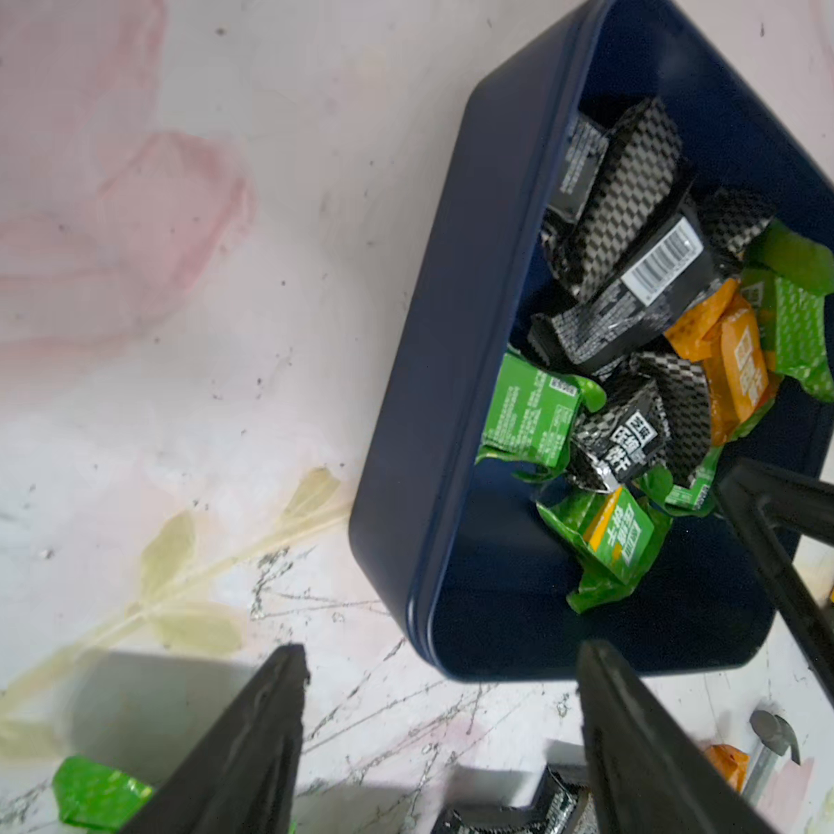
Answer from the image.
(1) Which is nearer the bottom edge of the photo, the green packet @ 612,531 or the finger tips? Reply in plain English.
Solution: The finger tips are closer to the bottom edge than the green packet @ 612,531.
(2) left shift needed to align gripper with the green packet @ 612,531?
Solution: no
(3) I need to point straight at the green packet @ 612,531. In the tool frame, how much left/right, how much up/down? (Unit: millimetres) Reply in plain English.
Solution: The in-plane displacement from the gripper axis to the green packet @ 612,531 amounts to 73 mm to the right and 47 mm down.
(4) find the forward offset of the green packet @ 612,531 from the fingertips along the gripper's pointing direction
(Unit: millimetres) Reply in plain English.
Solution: For the fingertips to be even with the green packet @ 612,531, the arm must advance 94 mm.
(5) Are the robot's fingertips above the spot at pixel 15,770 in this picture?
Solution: Yes.
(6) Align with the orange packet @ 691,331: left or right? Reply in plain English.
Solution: From the hand's current position, the orange packet @ 691,331 is to the right.
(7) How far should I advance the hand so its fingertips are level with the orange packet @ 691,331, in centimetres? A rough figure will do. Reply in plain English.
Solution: Looking down the gripper's axis, the fingertips are behind the orange packet @ 691,331 by 12 cm.
